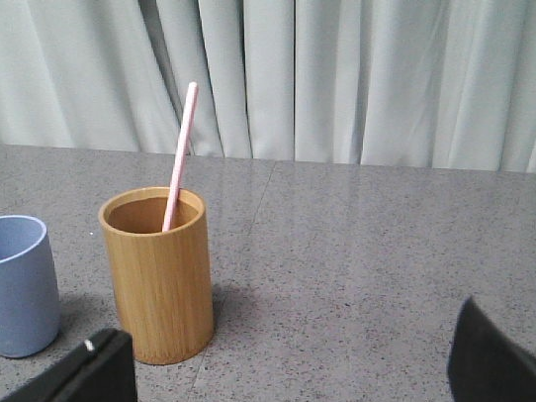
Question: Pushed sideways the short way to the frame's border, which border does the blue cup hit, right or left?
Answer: Left

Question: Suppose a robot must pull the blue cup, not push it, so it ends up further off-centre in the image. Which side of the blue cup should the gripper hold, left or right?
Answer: Left

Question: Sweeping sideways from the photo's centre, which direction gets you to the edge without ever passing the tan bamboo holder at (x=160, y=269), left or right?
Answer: Right

